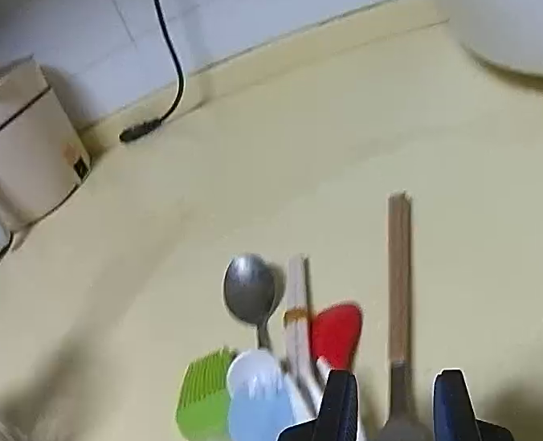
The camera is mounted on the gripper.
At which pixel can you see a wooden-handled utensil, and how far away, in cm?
(x=398, y=276), 22.3 centimeters

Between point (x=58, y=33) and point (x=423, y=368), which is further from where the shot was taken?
point (x=58, y=33)

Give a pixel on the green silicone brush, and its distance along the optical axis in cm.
(x=205, y=396), 20.0 centimeters

